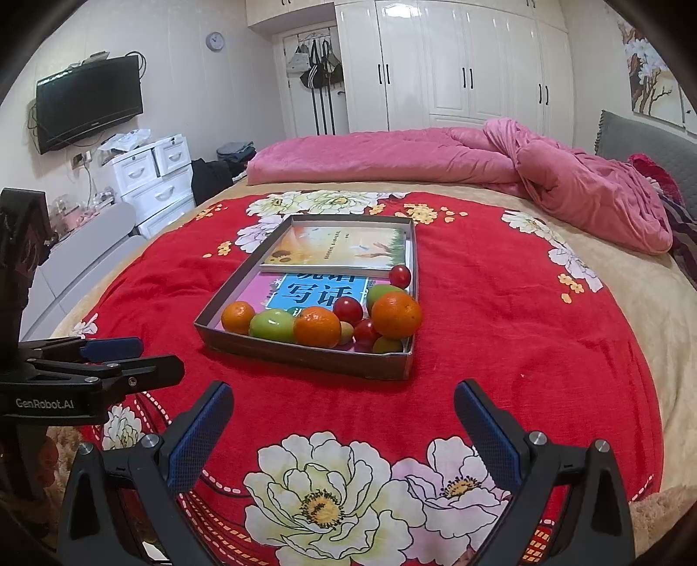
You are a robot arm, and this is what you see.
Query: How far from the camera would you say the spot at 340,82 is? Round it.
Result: Roughly 239 centimetres.
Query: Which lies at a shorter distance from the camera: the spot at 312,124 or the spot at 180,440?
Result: The spot at 180,440.
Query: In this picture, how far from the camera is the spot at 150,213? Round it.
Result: Roughly 113 centimetres.
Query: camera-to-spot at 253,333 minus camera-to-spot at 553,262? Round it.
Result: Roughly -8 centimetres.
